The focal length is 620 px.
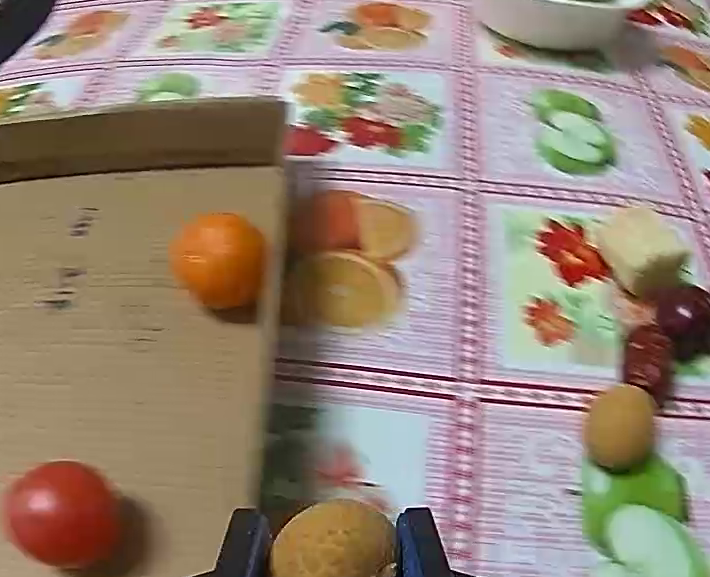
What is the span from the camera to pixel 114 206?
0.287 m

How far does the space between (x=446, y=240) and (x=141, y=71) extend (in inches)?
10.21

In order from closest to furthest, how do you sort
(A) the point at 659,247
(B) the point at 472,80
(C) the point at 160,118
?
1. (A) the point at 659,247
2. (C) the point at 160,118
3. (B) the point at 472,80

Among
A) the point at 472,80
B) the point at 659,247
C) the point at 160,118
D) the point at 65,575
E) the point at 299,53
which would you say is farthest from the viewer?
the point at 299,53

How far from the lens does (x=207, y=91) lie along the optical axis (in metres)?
0.369

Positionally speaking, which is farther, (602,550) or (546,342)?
(546,342)

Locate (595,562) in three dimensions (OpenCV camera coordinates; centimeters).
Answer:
(7.6, 8.3, 16.8)

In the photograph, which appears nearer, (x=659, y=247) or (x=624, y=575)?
(x=624, y=575)

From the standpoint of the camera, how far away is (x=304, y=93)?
0.363 metres

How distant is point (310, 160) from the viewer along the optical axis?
0.315 meters

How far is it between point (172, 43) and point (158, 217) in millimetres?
212

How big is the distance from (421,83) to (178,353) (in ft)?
0.769

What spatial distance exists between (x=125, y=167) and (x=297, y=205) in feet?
0.327

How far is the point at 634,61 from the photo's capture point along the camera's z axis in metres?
0.399

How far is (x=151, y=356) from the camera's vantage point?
0.725ft

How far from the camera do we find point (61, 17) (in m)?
0.479

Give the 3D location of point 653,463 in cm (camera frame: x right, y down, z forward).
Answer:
(10.5, 5.8, 19.1)

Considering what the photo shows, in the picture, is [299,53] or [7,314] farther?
[299,53]

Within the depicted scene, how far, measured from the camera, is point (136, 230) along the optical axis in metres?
0.273

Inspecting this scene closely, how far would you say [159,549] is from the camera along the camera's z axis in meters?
0.169

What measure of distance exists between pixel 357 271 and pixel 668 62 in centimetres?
32.8

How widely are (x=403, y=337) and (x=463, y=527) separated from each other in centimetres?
7.8

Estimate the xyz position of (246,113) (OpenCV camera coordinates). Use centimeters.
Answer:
(-5.2, -8.6, 29.0)
